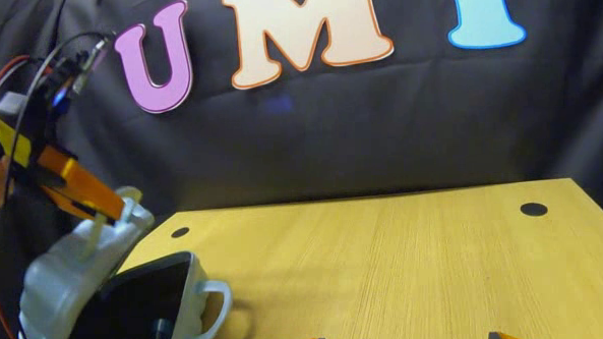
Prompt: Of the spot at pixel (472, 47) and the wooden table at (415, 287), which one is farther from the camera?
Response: The spot at pixel (472, 47).

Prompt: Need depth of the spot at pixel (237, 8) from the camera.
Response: 70 centimetres.

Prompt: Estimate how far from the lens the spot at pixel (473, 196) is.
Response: 63 centimetres.

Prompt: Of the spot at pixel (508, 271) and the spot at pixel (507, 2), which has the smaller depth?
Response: The spot at pixel (508, 271).

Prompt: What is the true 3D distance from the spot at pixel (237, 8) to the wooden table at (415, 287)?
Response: 77 centimetres.

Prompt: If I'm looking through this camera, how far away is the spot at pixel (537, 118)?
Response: 57 centimetres.

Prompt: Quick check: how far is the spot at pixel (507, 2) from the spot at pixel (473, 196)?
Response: 50 centimetres.

